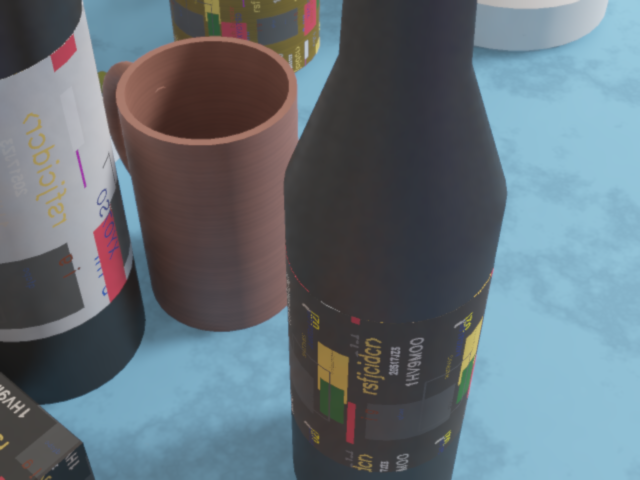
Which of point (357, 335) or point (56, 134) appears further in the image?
point (56, 134)

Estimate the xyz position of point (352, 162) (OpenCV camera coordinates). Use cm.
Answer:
(0.8, -1.8, 22.3)

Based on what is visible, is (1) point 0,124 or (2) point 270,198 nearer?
(1) point 0,124

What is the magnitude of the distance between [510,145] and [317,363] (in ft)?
0.793

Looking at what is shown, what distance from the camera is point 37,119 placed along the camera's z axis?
0.918 feet

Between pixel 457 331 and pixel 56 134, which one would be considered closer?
pixel 457 331

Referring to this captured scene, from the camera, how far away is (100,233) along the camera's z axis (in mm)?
329

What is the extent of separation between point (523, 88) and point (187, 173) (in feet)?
0.814

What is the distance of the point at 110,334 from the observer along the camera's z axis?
1.182ft

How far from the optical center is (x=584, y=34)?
1.773ft

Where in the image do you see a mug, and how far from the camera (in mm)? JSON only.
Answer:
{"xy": [208, 183], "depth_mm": 333}

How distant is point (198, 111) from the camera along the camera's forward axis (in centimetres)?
38.7

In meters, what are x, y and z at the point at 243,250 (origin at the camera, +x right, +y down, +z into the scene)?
(-0.029, 0.004, 0.360)

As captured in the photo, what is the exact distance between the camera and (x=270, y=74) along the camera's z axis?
1.193ft

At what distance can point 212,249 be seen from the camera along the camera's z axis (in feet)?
1.171

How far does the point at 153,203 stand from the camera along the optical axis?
0.350 m

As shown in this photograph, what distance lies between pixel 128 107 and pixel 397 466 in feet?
0.534

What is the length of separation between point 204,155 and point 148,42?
242mm
